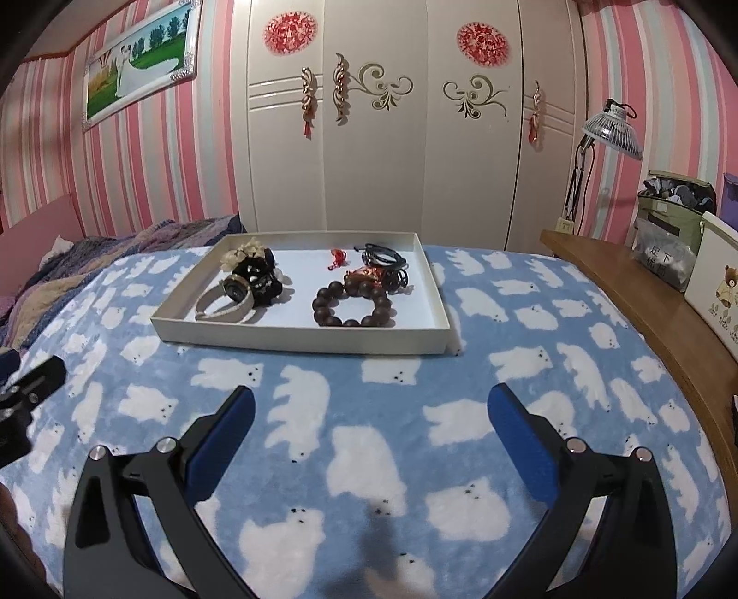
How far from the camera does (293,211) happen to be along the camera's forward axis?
112.6cm

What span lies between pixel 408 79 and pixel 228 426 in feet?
3.881

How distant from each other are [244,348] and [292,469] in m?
0.144

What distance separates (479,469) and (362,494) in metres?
0.088

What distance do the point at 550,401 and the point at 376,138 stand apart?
1052 mm

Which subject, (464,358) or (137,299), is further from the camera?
(137,299)

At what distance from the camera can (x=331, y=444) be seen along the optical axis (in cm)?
19.4

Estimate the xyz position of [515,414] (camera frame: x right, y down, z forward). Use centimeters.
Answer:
(5.1, 3.9, 8.4)

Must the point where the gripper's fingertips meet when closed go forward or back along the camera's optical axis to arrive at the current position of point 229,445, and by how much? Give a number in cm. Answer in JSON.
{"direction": "back", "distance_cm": 5.0}

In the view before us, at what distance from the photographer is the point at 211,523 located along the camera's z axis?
127mm

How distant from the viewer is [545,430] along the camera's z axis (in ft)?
0.234

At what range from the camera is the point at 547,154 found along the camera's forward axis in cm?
94.1

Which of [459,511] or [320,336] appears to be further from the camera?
[320,336]

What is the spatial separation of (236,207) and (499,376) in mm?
1892

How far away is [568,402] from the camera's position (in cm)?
21.4

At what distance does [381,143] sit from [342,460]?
3.548ft

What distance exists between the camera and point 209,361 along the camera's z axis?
25.7cm

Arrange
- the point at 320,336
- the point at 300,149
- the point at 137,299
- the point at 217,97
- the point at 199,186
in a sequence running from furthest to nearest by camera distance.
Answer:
the point at 199,186 > the point at 217,97 > the point at 300,149 > the point at 137,299 > the point at 320,336

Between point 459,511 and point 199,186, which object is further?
point 199,186

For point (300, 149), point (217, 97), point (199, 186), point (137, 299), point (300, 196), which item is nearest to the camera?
point (137, 299)

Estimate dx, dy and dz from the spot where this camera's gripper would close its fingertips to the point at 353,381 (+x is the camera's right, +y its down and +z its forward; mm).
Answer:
(-15, 35, 120)

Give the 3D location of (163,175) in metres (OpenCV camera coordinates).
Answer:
(-1.484, -0.919, 1.495)

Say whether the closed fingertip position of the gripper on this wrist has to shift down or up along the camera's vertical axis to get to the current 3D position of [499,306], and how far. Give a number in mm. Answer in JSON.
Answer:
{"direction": "up", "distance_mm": 31}

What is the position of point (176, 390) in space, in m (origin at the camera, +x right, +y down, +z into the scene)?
(-0.188, 0.086, 0.220)

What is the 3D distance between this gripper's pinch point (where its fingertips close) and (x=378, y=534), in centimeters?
11.3

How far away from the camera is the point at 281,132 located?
0.940 meters

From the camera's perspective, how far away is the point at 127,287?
0.366 metres
